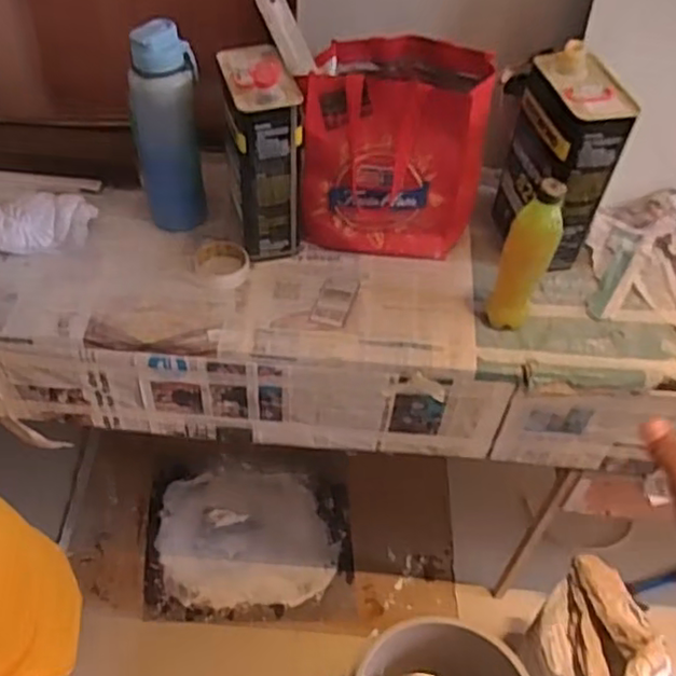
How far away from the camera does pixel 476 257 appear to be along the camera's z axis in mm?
1175

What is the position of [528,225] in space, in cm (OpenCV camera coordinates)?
(23.7, -13.1, 94.9)

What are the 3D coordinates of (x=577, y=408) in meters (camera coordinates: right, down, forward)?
(0.346, 0.113, 1.050)

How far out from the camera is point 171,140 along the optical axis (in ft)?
3.48

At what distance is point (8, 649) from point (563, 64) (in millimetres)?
1262

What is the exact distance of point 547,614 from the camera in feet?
4.17

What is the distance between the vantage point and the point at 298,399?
1056 millimetres

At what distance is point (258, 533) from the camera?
1679 mm

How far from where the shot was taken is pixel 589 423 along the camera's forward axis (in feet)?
3.55

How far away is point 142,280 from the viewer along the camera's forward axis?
1062mm

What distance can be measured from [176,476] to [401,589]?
2.168 feet

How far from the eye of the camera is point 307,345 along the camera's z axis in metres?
1.01

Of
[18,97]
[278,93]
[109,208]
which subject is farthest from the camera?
[18,97]

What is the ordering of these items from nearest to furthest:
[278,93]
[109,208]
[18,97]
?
[278,93]
[109,208]
[18,97]

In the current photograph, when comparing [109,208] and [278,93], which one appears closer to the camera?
[278,93]

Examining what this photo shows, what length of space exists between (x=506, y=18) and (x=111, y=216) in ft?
2.20

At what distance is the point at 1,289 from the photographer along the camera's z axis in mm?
1056

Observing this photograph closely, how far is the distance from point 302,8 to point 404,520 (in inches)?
44.40

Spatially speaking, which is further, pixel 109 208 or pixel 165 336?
pixel 109 208

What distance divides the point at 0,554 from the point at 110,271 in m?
0.52

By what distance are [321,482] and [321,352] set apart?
0.87m

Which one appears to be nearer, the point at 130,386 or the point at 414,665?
the point at 130,386

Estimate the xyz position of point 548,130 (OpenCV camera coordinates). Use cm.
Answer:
(28.3, -27.2, 105.8)
